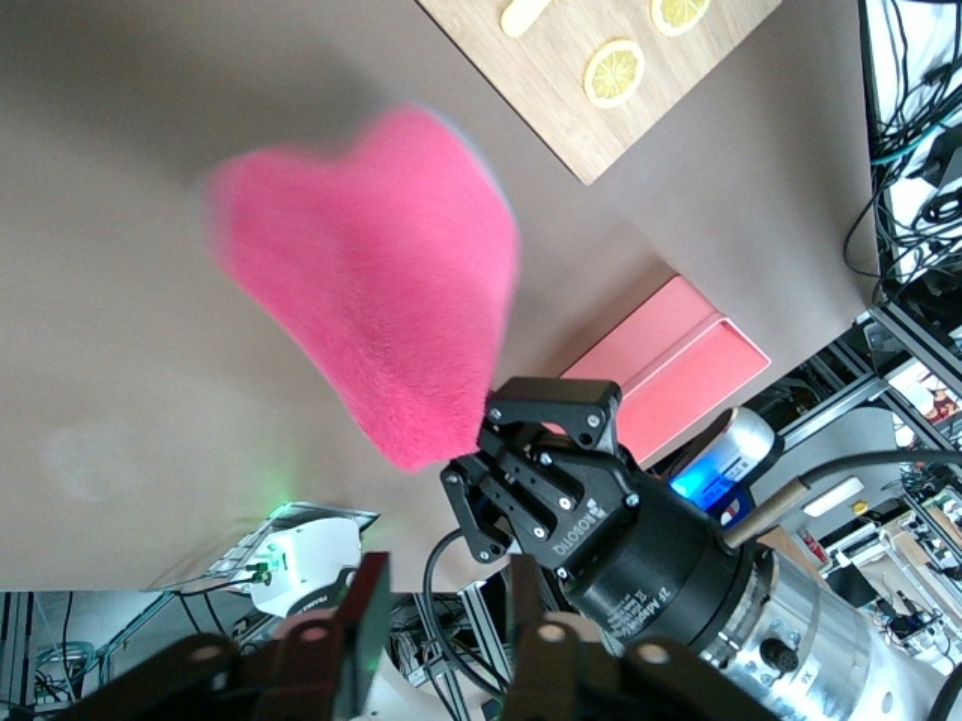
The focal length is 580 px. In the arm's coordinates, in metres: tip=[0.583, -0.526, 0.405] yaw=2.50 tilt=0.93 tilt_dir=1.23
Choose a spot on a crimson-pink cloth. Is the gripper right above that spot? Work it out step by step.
Crimson-pink cloth: at (379, 248)
Where the gripper would land: (230, 0)
Error right in the image ≈ 0.026 m
Error up in the image ≈ -0.028 m
Image right, in the arm's axes = (cos(yaw), sin(yaw)) = (cos(2.50), sin(2.50)) = (-0.801, 0.598)
Image up, in the arm's axes = (-sin(yaw), cos(yaw)) = (-0.598, -0.801)
Move = error right × image right + error up × image up = 0.026 × (-0.801, 0.598) + (-0.028) × (-0.598, -0.801) = (-0.004, 0.038) m
Target = tip + move = (0.583, -0.526) + (-0.004, 0.038) = (0.579, -0.488) m
Length of the move = √((-0.004)² + 0.038²) = 0.038 m
Lined up (within 0.02 m)? 0.038 ≥ 0.02, so no
